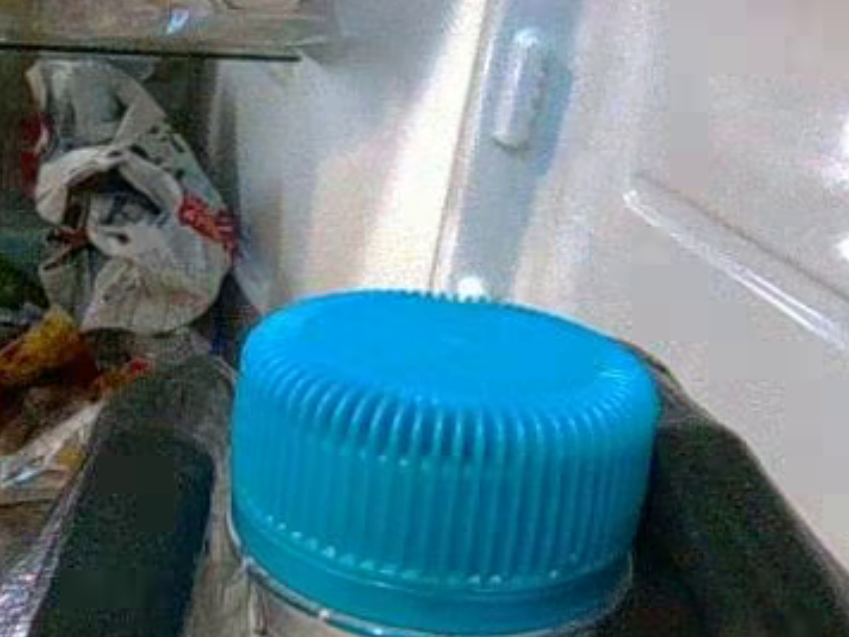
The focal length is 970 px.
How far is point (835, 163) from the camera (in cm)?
19.9
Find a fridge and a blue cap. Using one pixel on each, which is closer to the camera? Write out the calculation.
Fridge: at (699, 60), depth ≈ 23.3 cm
Blue cap: at (440, 459), depth ≈ 6.0 cm
Compare the depths: 6.0 < 23.3
Closer to the camera: blue cap
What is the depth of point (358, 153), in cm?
42.2
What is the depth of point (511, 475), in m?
0.060
